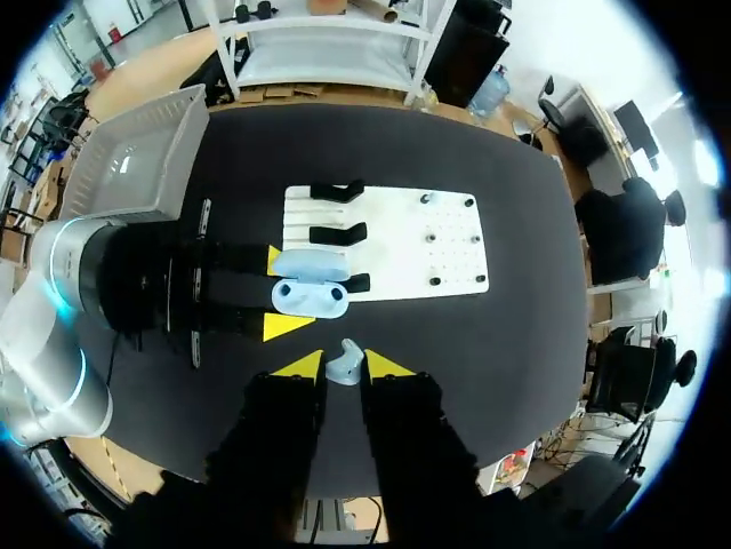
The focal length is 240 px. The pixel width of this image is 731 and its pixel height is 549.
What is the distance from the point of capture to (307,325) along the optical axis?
11.58 inches

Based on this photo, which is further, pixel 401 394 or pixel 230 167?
pixel 230 167

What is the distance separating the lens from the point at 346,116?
359 millimetres

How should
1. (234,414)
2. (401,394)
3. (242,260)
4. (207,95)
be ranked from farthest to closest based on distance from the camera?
(207,95)
(234,414)
(242,260)
(401,394)

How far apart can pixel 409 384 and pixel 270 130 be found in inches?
15.82

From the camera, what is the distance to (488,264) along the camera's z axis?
1.116ft

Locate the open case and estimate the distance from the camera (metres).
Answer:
(310,299), 0.152 metres

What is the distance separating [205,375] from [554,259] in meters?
0.648

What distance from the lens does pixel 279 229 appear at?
311 mm

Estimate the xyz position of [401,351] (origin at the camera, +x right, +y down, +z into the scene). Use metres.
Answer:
(0.066, 0.112, 0.303)

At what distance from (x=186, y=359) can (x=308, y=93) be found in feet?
4.969

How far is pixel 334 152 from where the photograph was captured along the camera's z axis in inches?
13.45

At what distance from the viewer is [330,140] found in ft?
1.133

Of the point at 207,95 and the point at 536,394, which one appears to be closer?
the point at 536,394

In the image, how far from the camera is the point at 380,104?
1267 millimetres

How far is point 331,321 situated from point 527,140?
2.170 m

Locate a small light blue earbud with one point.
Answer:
[343,368]

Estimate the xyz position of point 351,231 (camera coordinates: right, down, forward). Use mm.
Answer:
(0, -43, 291)

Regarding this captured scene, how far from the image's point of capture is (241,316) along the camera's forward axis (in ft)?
0.508
